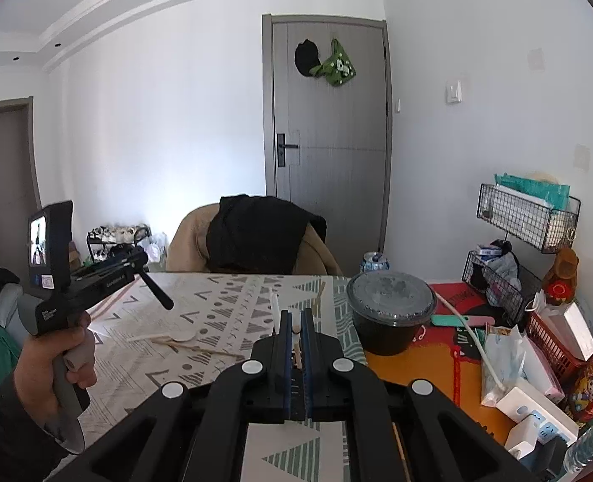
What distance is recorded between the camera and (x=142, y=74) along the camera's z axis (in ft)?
4.68

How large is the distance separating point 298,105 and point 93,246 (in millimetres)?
2085

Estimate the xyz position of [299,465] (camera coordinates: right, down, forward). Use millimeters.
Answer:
(5, 276, 227)

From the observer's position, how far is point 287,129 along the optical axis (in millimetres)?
1638

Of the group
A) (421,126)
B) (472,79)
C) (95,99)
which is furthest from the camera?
(95,99)

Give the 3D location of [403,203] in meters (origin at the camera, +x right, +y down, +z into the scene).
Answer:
(0.674, -0.239, 1.524)

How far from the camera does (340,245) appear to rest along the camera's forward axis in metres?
1.96

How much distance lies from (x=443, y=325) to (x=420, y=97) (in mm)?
1183

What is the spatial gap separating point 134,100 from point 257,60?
1.01 m

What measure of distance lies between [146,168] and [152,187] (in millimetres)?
169

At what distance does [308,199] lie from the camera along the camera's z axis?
5.979ft

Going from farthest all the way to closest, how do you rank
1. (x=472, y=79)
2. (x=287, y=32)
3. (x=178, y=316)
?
(x=287, y=32) > (x=472, y=79) > (x=178, y=316)

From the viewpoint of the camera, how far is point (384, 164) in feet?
5.63

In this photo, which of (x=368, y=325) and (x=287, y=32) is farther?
(x=287, y=32)

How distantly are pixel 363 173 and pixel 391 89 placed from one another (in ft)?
2.17

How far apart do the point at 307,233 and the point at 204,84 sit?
4.926 feet

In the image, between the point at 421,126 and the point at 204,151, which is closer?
the point at 421,126

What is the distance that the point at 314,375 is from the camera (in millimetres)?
77

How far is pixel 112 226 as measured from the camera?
1.91 meters

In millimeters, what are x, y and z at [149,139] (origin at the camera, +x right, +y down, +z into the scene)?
(-1125, -790, 1644)

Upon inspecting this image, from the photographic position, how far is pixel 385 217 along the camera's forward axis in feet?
6.13

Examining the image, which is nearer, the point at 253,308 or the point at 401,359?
the point at 401,359

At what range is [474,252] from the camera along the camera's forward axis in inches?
23.18
